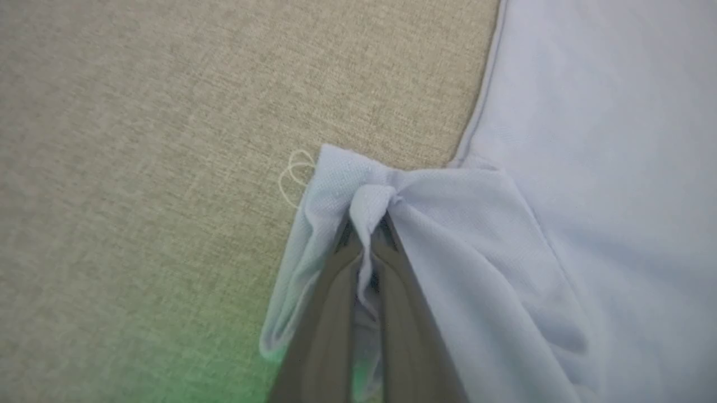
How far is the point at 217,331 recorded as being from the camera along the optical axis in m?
0.083

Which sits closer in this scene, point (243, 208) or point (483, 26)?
point (243, 208)

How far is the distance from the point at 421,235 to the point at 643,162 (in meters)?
0.118

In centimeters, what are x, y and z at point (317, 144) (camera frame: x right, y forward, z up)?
(-1.5, 10.1, 1.7)

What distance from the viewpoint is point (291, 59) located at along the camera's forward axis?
109 mm

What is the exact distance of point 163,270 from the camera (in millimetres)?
85

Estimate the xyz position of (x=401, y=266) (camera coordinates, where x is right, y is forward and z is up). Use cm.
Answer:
(1.2, 7.3, -2.0)

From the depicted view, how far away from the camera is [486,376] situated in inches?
3.56

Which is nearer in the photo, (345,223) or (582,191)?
(345,223)

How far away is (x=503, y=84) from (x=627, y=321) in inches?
4.31

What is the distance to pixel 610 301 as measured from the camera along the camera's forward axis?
4.08 inches

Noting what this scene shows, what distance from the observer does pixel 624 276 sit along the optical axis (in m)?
0.107

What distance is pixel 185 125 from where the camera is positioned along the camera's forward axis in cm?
9.7

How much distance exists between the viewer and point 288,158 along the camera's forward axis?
98 millimetres

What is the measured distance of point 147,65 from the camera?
10.1 centimetres

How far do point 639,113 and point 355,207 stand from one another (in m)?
0.154

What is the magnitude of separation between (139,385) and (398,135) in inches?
4.62

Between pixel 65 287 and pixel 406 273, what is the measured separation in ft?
0.346

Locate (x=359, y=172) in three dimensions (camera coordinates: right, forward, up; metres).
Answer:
(0.001, 0.099, 0.007)

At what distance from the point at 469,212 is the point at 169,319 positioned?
0.107 m
